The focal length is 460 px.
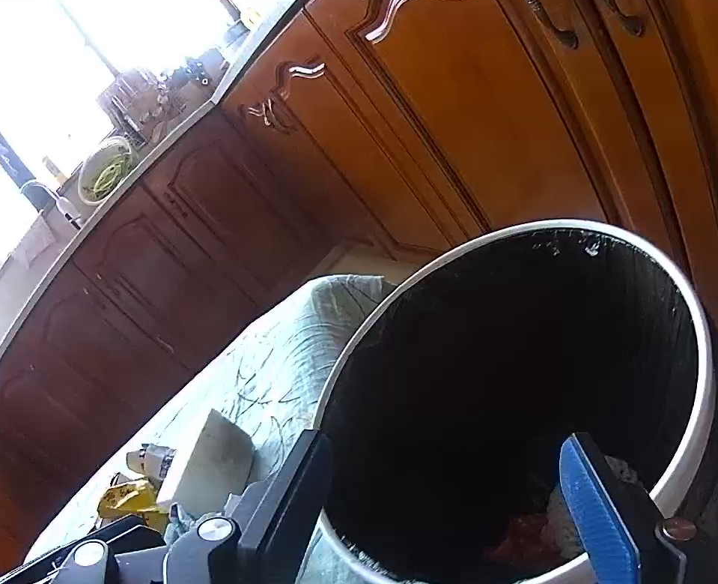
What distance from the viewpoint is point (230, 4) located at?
1930 mm

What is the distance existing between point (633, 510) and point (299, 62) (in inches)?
34.98

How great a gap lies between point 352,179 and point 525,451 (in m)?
0.888

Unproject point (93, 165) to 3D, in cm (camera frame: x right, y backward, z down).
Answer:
(-114.1, -167.1, -53.6)

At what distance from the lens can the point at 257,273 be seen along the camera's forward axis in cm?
161.8

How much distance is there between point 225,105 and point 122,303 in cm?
73.2

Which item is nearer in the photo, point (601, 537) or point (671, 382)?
point (601, 537)

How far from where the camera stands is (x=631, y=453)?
0.232m

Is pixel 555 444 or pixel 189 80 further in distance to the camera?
pixel 189 80

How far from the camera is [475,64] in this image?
0.490 metres

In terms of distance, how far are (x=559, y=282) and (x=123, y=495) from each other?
33.8 centimetres

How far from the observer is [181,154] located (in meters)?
1.422

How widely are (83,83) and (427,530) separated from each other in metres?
2.351

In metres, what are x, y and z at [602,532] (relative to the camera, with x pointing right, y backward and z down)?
(0.048, -0.074, 0.049)

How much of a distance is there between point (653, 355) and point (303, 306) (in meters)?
0.310

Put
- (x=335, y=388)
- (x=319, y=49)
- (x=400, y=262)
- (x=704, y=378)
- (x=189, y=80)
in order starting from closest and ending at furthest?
(x=704, y=378), (x=335, y=388), (x=319, y=49), (x=400, y=262), (x=189, y=80)

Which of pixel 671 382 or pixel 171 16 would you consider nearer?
pixel 671 382

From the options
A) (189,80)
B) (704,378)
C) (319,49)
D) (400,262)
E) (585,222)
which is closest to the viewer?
(704,378)

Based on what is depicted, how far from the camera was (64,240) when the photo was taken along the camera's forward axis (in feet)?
5.538

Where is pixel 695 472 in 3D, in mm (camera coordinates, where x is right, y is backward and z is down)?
(111, -116, 61)

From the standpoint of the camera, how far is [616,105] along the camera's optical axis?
37.3 centimetres

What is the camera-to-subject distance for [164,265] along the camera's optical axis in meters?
1.476

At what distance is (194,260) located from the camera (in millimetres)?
1516
